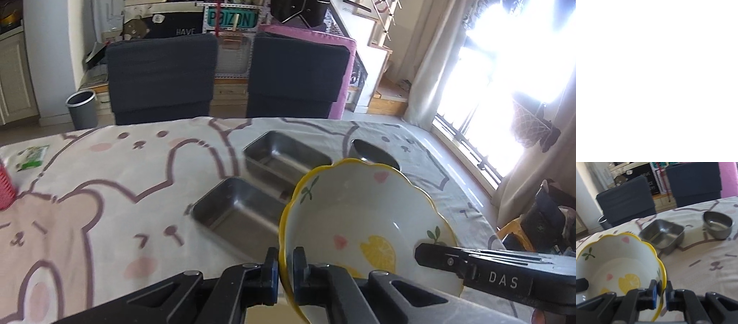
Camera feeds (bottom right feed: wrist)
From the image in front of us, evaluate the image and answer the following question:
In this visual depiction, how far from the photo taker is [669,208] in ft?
6.927

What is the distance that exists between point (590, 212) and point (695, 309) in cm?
246.4

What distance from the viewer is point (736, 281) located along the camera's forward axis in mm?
287

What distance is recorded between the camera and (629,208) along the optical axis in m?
0.997

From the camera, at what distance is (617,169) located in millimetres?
1842

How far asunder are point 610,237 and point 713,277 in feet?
0.848

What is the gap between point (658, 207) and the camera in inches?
84.44

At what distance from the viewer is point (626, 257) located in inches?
7.43

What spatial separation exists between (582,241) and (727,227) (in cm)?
68.2

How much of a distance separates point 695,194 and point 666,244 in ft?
2.295

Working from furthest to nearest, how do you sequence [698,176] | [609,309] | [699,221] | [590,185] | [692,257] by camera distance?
1. [590,185]
2. [698,176]
3. [699,221]
4. [692,257]
5. [609,309]

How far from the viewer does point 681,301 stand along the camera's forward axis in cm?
8.9

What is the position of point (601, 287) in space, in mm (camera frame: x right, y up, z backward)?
(-78, -62, -180)

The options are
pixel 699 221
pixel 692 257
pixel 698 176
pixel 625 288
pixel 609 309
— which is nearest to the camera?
pixel 609 309

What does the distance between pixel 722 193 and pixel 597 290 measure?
2010mm

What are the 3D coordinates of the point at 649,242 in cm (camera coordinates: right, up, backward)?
(-2.6, 0.2, -48.0)

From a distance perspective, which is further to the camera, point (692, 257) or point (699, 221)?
point (699, 221)

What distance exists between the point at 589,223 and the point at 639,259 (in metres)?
2.483

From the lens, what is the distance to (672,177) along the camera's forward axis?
0.918m

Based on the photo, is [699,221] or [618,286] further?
[699,221]

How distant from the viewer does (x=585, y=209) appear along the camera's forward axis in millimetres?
2137

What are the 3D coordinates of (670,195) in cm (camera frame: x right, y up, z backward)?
(20.5, 71.9, -204.7)

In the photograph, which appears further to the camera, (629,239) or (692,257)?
(692,257)
